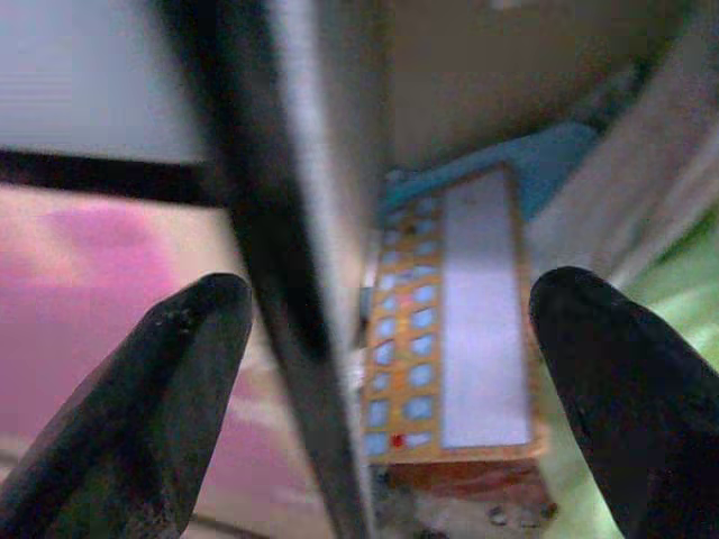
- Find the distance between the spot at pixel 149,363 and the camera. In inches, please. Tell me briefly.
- Roughly 2.6 inches from the viewpoint.
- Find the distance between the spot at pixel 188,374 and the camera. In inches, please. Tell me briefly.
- Roughly 2.7 inches from the viewpoint.
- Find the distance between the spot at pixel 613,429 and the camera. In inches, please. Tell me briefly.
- Roughly 2.8 inches from the viewpoint.
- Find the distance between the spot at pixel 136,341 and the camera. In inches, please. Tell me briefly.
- Roughly 2.7 inches from the viewpoint.
